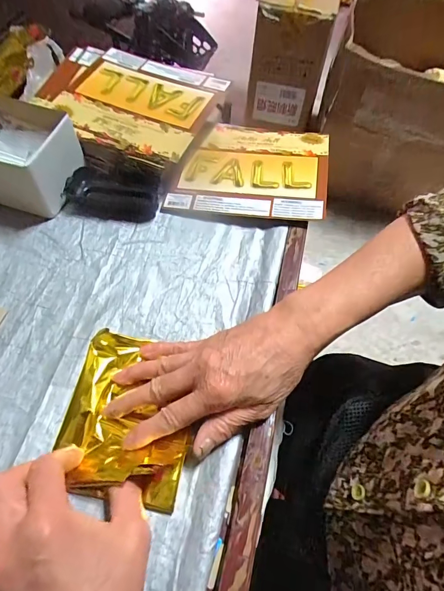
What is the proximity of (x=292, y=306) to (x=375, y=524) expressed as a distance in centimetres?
17.1

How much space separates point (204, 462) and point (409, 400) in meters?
0.17

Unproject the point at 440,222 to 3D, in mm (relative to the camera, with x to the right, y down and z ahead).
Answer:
(185, -62, 312)

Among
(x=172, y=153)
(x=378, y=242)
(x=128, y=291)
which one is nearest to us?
(x=378, y=242)

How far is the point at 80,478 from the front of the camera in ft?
0.95

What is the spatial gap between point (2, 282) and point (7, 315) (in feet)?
0.14

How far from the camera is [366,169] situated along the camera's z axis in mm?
1211

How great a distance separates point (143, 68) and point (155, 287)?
1.073ft

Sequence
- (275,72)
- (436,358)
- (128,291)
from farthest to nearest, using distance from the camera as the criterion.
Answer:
(275,72) → (436,358) → (128,291)

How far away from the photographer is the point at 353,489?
11.23 inches

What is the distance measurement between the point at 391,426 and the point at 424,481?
2.06 inches

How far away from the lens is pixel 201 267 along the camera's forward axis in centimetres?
41.2

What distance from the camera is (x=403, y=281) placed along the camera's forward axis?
0.32m

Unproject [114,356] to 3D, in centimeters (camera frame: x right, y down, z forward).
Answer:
(-10.2, 5.8, 34.9)

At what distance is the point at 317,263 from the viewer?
136.3 cm

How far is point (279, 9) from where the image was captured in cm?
117.2

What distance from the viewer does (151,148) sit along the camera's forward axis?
17.37 inches

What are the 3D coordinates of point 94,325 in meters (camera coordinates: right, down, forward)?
(-0.128, 0.030, 0.370)

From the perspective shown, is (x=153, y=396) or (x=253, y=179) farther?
(x=253, y=179)

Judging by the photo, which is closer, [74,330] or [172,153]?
[74,330]

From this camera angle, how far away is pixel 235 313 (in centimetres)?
38.2

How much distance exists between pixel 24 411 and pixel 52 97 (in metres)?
0.40

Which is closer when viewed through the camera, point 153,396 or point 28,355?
point 153,396
